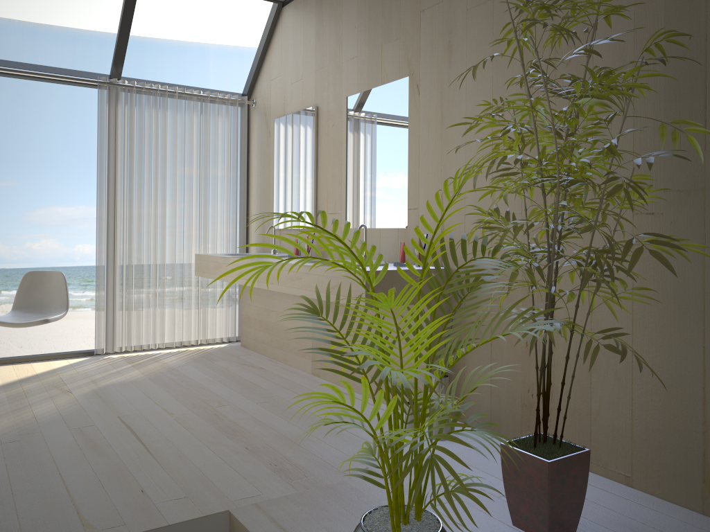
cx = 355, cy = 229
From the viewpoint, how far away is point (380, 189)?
12.2 feet

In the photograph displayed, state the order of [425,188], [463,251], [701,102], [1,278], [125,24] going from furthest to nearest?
[1,278]
[125,24]
[425,188]
[701,102]
[463,251]

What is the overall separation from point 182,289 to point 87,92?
35.7 ft

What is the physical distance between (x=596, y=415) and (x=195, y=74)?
1401 centimetres

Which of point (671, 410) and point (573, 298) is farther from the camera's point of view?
point (671, 410)

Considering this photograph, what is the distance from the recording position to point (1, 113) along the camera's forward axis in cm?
1323

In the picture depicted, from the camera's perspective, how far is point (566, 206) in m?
1.89

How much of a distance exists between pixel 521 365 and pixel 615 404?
0.47 m

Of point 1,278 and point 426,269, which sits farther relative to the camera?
point 1,278

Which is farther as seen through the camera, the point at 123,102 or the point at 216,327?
the point at 216,327

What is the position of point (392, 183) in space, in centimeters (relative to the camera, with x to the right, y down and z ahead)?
(22, -27, 360)

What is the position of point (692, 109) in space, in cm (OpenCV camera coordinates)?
(118, -42, 214)

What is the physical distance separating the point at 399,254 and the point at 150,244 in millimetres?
2286

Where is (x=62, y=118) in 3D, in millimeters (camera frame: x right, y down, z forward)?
(-6561, -2481, 13778)

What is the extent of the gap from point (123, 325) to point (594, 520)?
368cm

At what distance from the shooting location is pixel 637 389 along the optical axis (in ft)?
7.55

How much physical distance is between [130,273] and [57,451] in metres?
2.20

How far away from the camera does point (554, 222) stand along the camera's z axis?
2.03 metres

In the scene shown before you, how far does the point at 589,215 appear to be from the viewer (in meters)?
2.13

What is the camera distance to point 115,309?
15.4 feet

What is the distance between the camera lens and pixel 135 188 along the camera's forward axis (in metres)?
4.75

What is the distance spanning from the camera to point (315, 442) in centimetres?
278

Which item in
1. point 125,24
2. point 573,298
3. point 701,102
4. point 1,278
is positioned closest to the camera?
point 573,298
